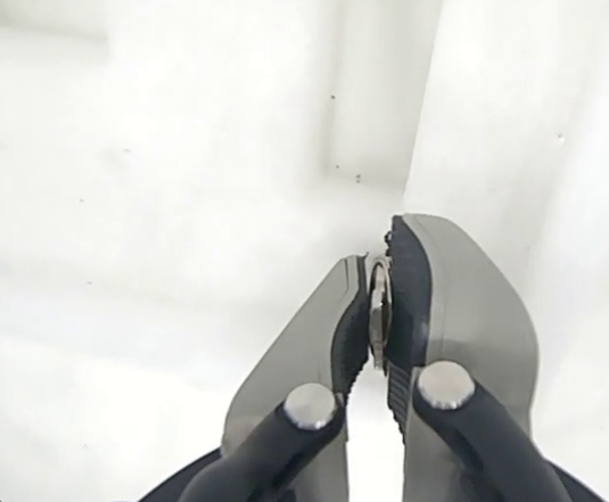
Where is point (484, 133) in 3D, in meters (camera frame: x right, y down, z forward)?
(0.044, -0.030, 0.131)

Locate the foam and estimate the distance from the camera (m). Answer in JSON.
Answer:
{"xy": [196, 132], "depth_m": 0.150}

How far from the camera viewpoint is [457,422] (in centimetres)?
7.9

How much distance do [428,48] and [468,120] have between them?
0.78 inches

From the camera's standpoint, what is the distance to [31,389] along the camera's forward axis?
0.261 metres

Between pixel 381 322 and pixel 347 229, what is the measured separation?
43mm

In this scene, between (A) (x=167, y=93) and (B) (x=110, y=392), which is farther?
(B) (x=110, y=392)

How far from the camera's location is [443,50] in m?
0.124

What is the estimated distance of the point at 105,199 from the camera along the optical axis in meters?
0.169

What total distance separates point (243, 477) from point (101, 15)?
0.389ft

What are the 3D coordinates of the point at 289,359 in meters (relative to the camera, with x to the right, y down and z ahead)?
(-0.003, 0.019, 0.100)

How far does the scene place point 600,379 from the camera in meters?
0.182

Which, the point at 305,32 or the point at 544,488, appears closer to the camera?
the point at 544,488

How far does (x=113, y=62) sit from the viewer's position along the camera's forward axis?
0.480 ft

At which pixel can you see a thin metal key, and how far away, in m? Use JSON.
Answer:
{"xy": [377, 309], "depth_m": 0.114}

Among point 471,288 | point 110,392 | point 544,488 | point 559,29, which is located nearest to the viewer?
point 544,488

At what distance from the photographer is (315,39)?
129 mm

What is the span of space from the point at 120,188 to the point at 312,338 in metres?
0.090

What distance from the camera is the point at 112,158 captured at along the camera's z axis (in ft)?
0.530
